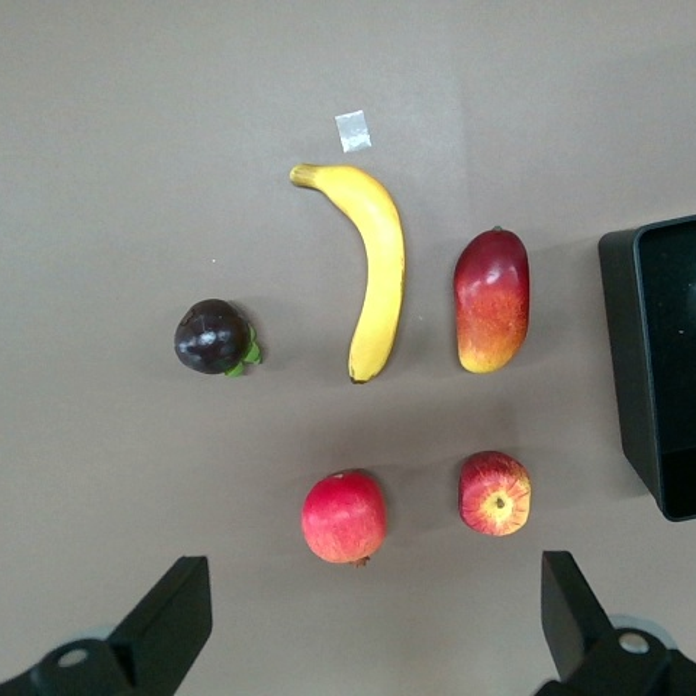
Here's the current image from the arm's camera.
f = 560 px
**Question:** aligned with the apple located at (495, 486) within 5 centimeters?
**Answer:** no

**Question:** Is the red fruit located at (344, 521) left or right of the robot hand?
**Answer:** left

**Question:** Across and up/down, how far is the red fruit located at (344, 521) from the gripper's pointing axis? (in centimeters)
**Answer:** 5.0 centimeters left / 10.7 centimeters down

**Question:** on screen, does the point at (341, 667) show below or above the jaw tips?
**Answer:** below

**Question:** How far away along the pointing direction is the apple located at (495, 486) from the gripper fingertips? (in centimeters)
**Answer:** 31.3 centimeters

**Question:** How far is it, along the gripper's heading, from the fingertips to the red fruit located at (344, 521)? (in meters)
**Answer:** 0.305 meters

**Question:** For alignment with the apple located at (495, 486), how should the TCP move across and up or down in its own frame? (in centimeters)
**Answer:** 7.9 centimeters right / 7.9 centimeters down

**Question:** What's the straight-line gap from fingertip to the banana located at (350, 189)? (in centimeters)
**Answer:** 34.9 centimeters

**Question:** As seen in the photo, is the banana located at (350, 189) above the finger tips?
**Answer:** yes

